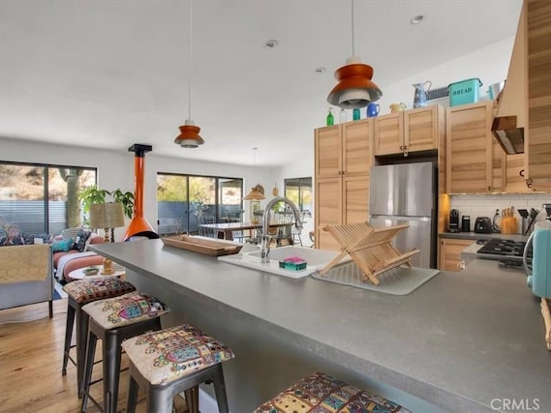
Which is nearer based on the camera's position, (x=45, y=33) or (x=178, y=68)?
(x=45, y=33)

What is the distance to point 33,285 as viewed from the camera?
311 centimetres

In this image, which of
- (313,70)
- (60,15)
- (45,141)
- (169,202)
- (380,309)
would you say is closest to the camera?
(380,309)

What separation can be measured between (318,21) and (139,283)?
2653 mm

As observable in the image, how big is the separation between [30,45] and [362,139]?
3.42 metres

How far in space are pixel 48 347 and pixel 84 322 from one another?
44.8 inches

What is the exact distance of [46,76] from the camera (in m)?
3.15

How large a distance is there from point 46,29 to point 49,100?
1.61m

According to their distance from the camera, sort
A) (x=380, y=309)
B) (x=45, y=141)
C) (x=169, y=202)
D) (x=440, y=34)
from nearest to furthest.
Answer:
(x=380, y=309)
(x=440, y=34)
(x=45, y=141)
(x=169, y=202)

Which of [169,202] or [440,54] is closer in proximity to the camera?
[440,54]

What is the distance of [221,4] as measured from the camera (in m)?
2.27

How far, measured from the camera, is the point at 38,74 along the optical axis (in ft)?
10.2

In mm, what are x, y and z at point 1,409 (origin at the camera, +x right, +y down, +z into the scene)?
(-1618, 1200, 1733)

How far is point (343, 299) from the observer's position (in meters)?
0.97

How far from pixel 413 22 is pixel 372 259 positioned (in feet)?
8.47

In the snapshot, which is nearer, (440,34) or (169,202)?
(440,34)

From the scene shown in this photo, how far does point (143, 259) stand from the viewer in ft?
5.43

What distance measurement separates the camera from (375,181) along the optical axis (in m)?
3.40

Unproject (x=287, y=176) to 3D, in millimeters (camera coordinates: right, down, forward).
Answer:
(333, -879, 8816)

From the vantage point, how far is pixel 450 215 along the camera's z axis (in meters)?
3.39

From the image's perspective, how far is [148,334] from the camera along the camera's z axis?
1.14 metres

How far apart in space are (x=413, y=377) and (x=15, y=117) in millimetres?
5467

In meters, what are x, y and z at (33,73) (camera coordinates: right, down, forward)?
(-2.51, -1.38, 3.05)
